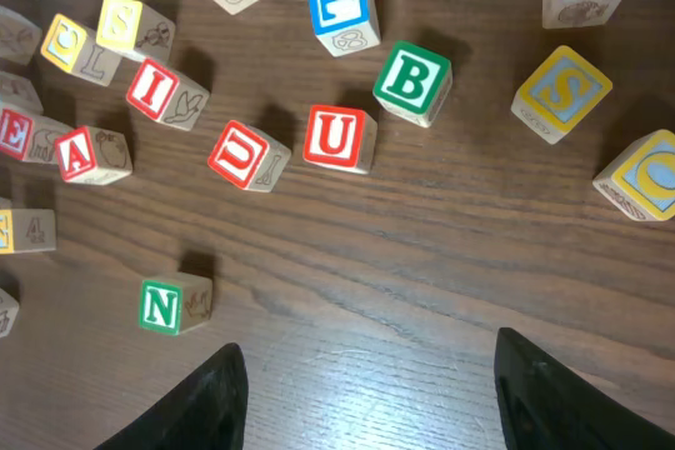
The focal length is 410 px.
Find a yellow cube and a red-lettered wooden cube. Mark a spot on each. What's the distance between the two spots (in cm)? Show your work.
Yellow cube: pixel (566, 86), depth ≈ 18.1 cm
Red-lettered wooden cube: pixel (250, 158), depth ≈ 22.4 cm
Offset across the image ≈ 15.5 cm
Depth offset = 22.4 - 18.1 = 4.3 cm
Total distance = sqrt(offset across the image^2 + depth offset^2) = sqrt(15.5^2 + 4.3^2) = 16.1 cm
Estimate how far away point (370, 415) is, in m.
0.239
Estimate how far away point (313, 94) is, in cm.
24.5
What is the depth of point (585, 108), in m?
0.179
